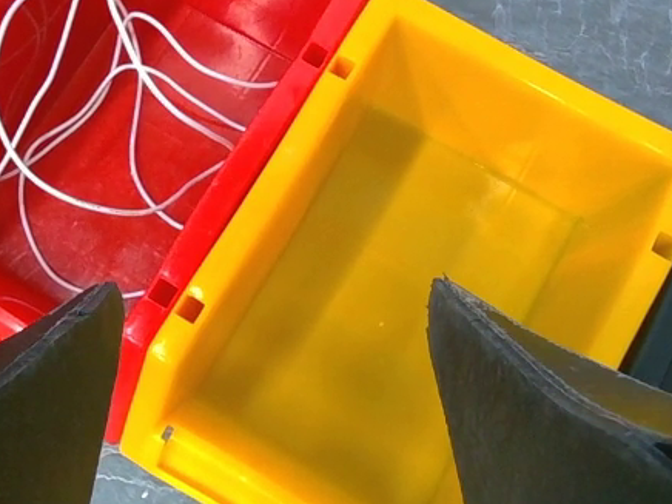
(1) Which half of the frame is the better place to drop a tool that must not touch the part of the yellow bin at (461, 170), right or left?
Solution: left
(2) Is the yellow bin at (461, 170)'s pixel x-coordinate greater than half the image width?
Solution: yes
